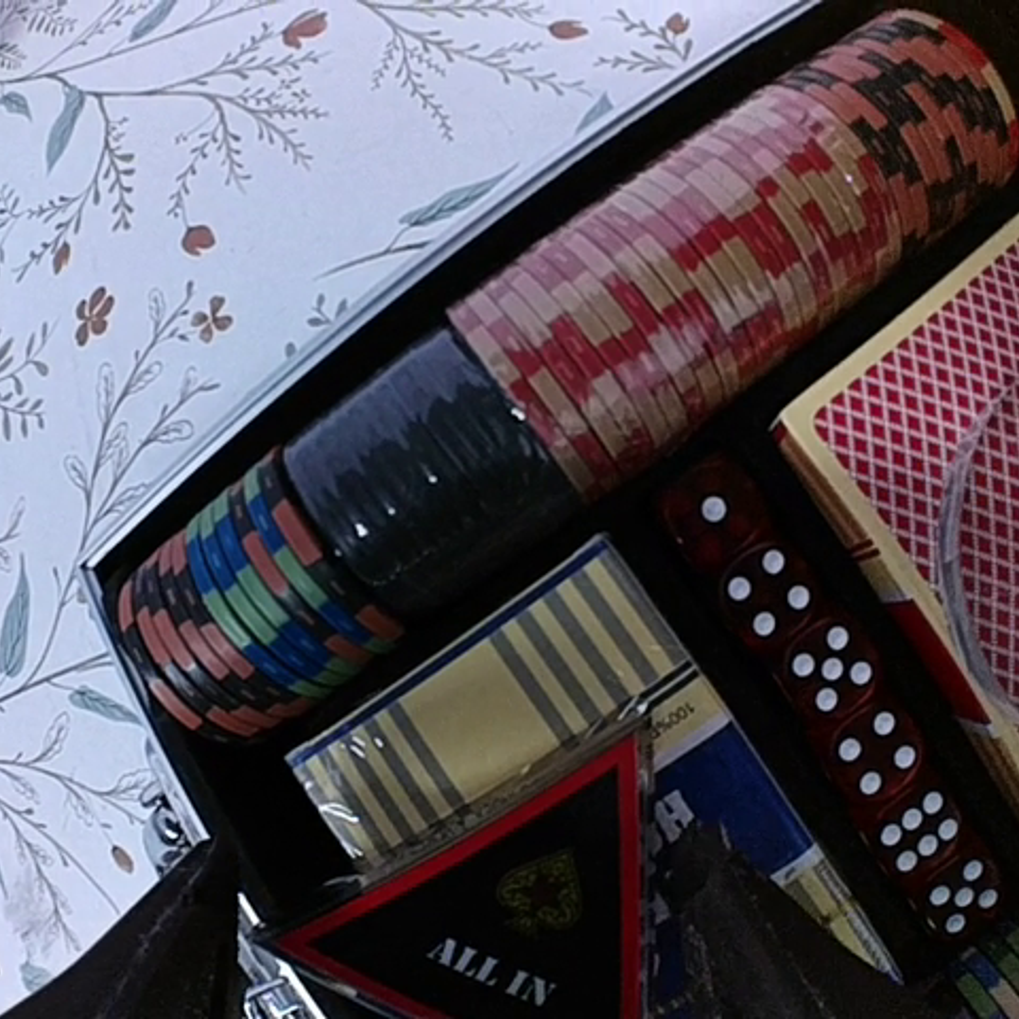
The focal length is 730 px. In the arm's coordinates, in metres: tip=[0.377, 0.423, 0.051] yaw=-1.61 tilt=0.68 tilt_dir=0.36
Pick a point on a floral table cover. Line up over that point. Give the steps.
Floral table cover: pixel (28, 291)
Spot straight below the gripper: (459, 876)
Error right in the image ≈ -0.152 m
Error up in the image ≈ 0.140 m
Image right, in the arm's axes = (cos(yaw), sin(yaw)) = (cos(-1.61), sin(-1.61)) = (-0.039, -0.999)
Image up, in the arm's axes = (-sin(yaw), cos(yaw)) = (0.999, -0.039)
Move = error right × image right + error up × image up = -0.152 × (-0.039, -0.999) + 0.140 × (0.999, -0.039) = (0.146, 0.146) m
New position = tip + move = (0.377, 0.423) + (0.146, 0.146) = (0.523, 0.569) m
Distance to move = √(0.146² + 0.146²) = 0.206 m
Lined up to begin with (within 0.02 m)? 0.206 ≥ 0.02, so no
